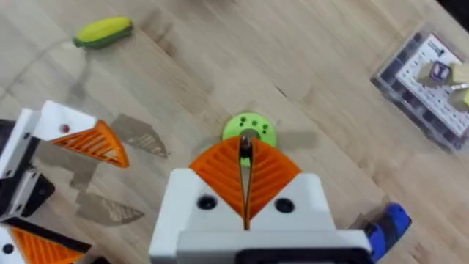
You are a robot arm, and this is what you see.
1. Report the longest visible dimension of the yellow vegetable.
about 0.099 metres
